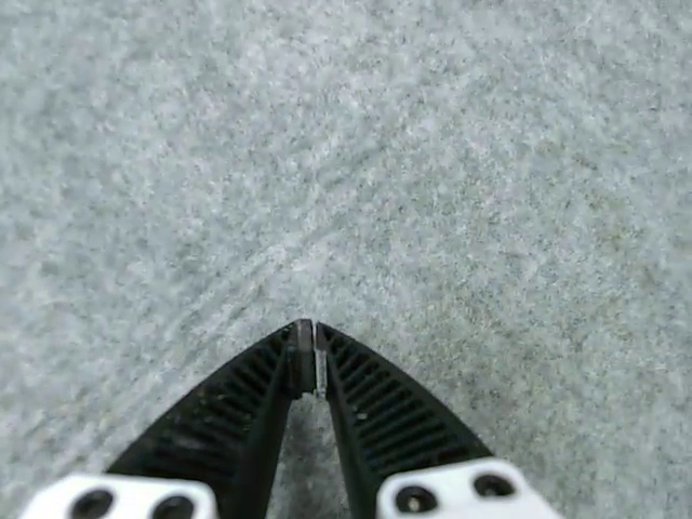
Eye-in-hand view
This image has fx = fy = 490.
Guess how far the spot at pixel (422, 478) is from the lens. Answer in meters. About 0.076 m.
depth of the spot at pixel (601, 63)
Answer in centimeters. About 17.7 cm.
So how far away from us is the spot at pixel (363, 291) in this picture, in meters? About 0.148 m.
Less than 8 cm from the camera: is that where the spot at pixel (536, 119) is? No.
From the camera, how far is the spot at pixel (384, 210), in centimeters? About 15.2 cm.
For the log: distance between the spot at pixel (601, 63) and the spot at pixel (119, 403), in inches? About 7.6 in.
